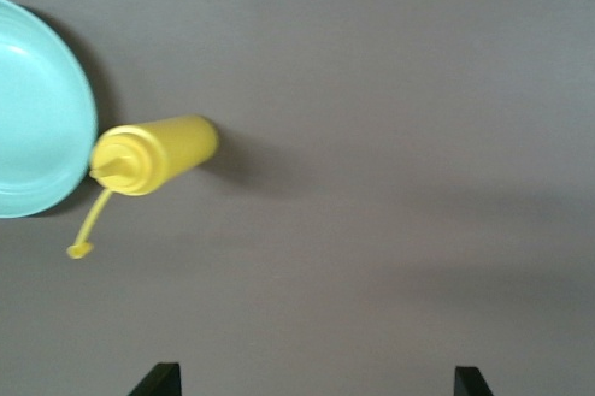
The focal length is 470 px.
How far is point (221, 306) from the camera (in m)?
0.489
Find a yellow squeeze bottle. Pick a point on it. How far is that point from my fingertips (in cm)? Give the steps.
Where the fingertips would meet: pixel (321, 376), depth ≈ 16.4 cm
Yellow squeeze bottle: pixel (158, 152), depth ≈ 31.5 cm
Ahead = object depth - fingertip depth = 31.5 - 16.4 = 15.1 cm
Right of the fingertips ≈ -12.1 cm
Down from the fingertips ≈ -9.7 cm
Straight-line distance = sqrt(ahead^2 + right^2 + down^2) = sqrt(15.1^2 + (-12.1)^2 + (-9.7)^2) = 21.6 cm
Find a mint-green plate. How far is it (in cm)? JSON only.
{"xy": [12, 110], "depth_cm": 42.9}
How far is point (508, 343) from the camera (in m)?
0.501
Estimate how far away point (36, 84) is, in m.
0.422
